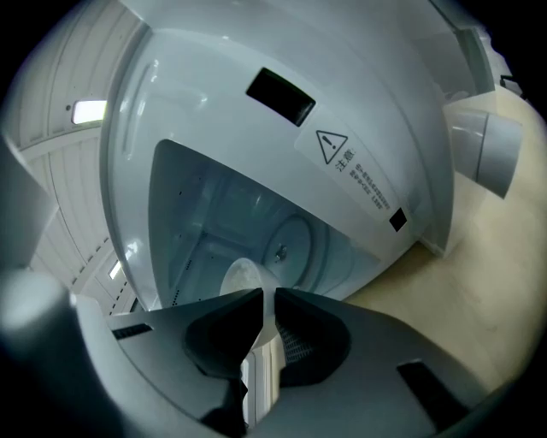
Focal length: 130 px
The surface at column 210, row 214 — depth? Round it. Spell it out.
thirty-four centimetres

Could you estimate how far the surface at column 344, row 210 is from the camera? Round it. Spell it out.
seven centimetres

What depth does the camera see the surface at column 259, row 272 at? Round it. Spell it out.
twelve centimetres

